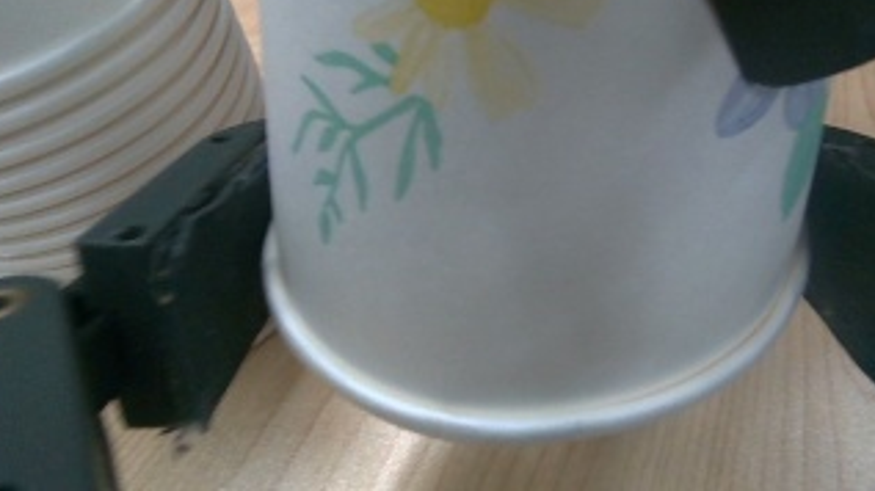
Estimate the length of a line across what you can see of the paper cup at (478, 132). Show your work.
True span ≈ 6.3 cm
Endpoints: (271, 139), (817, 121)
Apparent span = √((817 − 271)² + (139 − 121)²) = 546 px
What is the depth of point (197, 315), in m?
0.070
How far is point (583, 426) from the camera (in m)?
0.070
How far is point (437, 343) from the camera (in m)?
0.068
